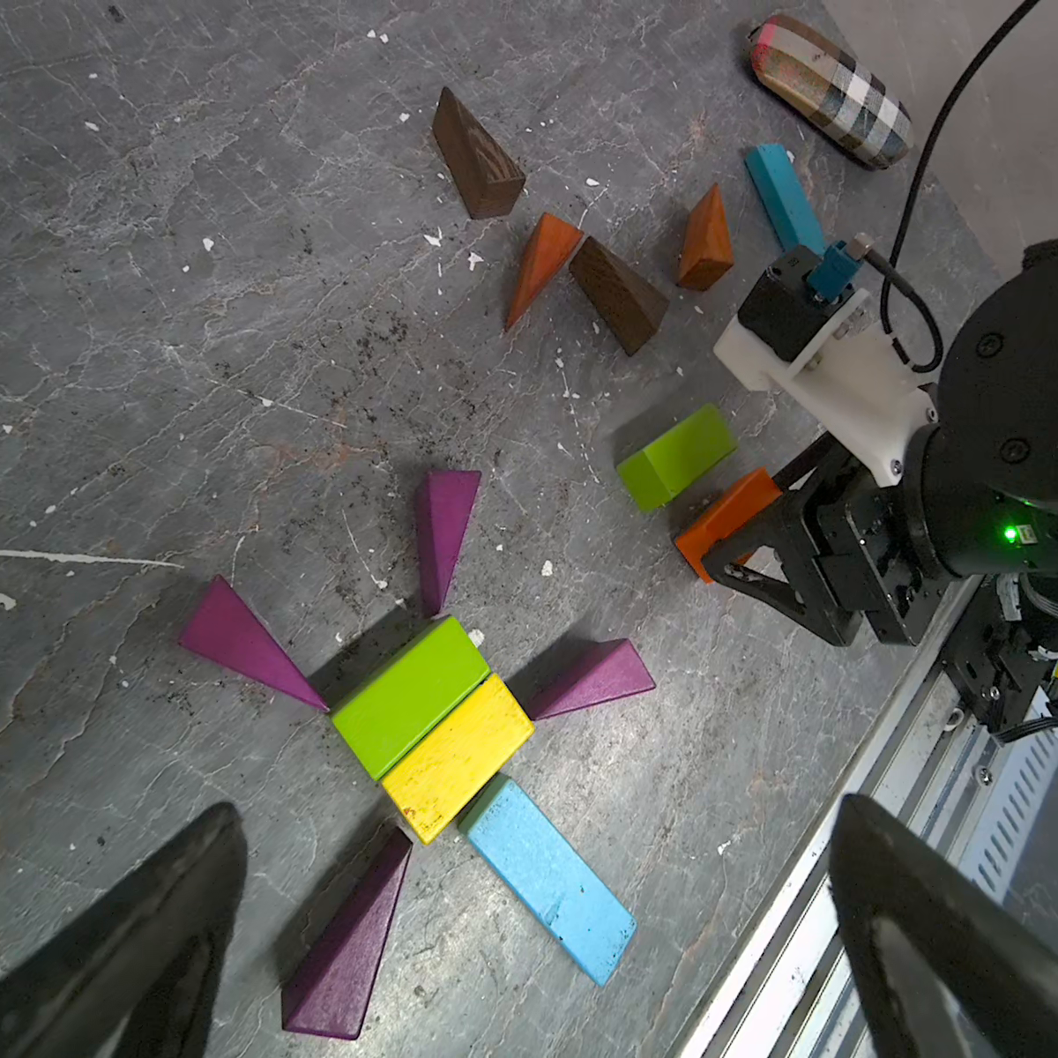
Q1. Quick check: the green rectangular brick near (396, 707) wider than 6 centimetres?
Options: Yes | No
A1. No

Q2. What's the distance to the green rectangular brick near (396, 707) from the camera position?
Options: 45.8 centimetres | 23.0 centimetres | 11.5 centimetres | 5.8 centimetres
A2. 23.0 centimetres

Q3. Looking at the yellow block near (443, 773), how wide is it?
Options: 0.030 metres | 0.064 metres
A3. 0.030 metres

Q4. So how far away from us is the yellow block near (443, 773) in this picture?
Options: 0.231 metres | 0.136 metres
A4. 0.231 metres

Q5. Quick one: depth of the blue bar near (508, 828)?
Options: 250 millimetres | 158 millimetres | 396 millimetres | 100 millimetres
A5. 250 millimetres

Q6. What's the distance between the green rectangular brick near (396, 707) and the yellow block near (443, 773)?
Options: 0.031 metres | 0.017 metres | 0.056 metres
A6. 0.031 metres

